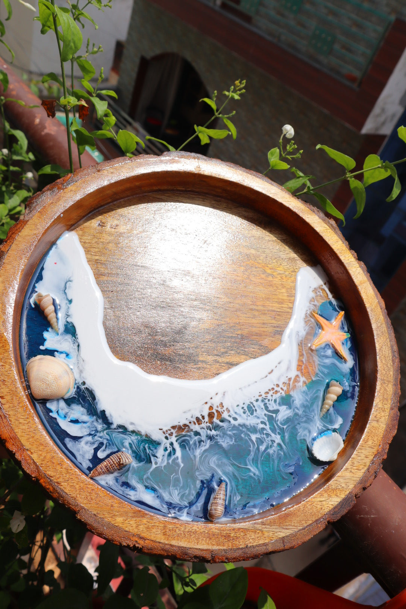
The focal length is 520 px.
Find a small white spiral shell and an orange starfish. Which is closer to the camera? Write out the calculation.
Small white spiral shell: pixel (47, 309), depth ≈ 35.0 cm
Orange starfish: pixel (331, 334), depth ≈ 39.3 cm
Comparison: 35.0 < 39.3
Answer: small white spiral shell
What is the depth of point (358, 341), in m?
0.40
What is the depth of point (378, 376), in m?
0.37
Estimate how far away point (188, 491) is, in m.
0.32
